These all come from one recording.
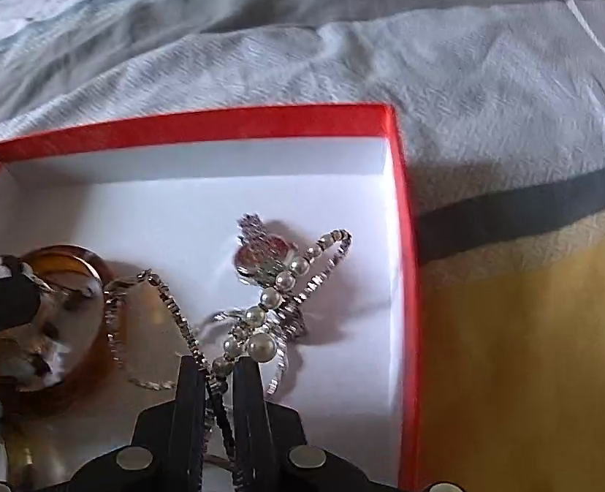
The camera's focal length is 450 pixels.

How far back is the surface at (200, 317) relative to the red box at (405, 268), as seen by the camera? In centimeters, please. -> 3.0 centimetres.
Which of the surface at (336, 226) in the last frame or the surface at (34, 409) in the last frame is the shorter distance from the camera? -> The surface at (34, 409) in the last frame.
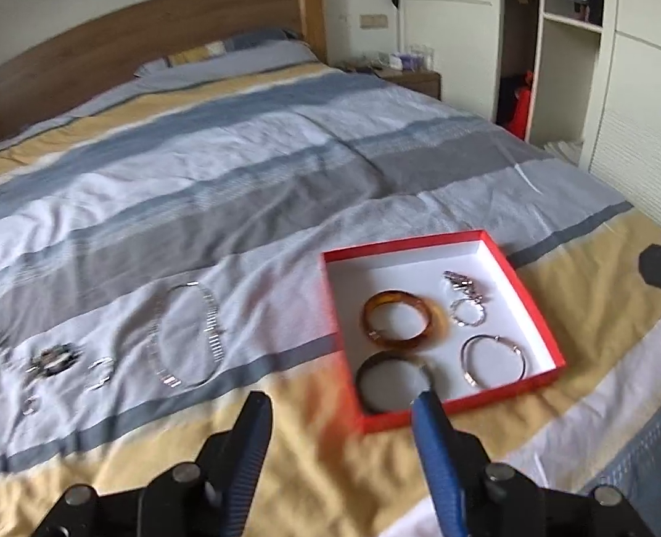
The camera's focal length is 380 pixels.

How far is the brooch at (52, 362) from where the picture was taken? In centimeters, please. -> 36.8 centimetres.
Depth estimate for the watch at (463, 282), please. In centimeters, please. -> 42.5 centimetres.
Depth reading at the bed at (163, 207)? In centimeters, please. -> 62.3 centimetres.
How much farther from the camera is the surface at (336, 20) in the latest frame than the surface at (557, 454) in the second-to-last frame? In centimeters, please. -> 163.1 centimetres.
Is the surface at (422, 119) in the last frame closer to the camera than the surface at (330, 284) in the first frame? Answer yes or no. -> No.
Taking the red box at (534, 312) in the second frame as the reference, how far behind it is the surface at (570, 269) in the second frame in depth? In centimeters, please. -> 7.0 centimetres.
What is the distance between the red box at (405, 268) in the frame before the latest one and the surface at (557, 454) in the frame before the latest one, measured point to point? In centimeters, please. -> 8.0 centimetres.
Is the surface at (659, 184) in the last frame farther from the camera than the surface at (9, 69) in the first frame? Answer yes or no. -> Yes.
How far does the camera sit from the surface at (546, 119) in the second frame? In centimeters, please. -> 143.4 centimetres.
